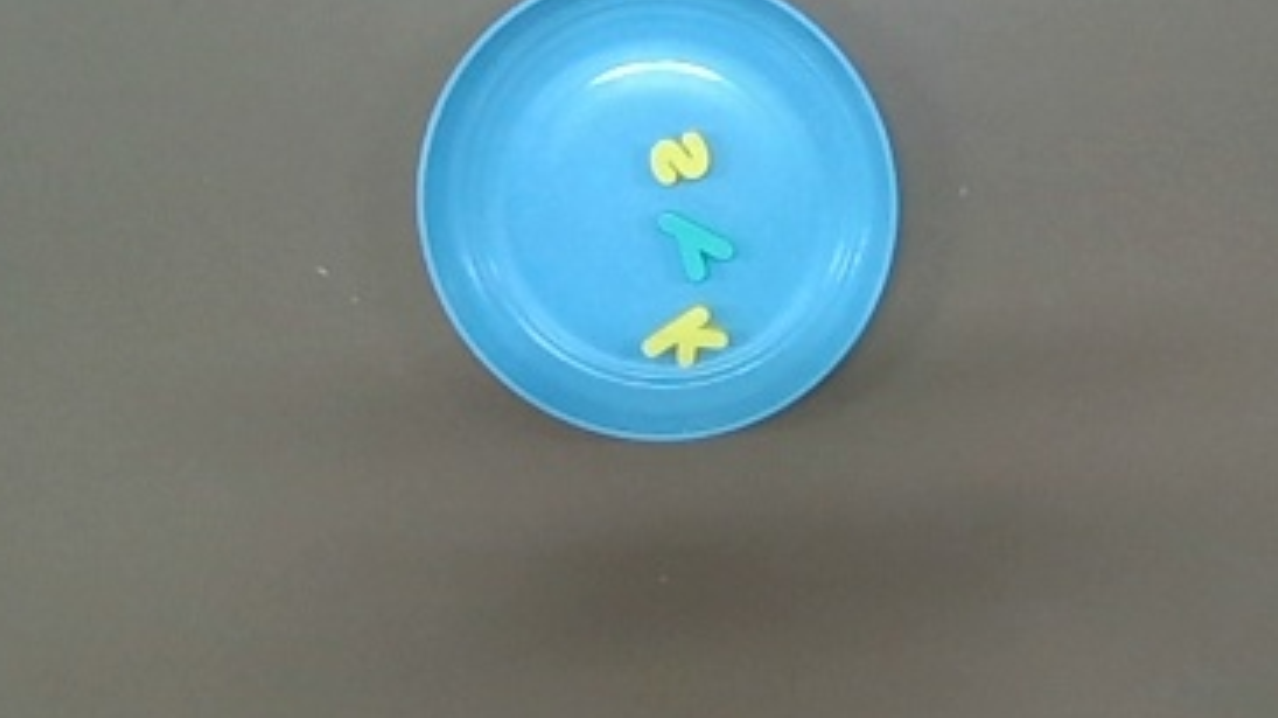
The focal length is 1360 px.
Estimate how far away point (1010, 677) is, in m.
0.629
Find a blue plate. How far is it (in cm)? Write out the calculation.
Pixel: (656, 162)
Endpoints: (418, 203), (894, 203)
Apparent size = 894 - 418 = 476 px
Real size ≈ 19.7 cm
Depth = focal length · real size / apparent size = 1360 · 19.7 / 476 = 56.3 cm
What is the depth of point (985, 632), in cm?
62.4
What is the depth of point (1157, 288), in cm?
59.6
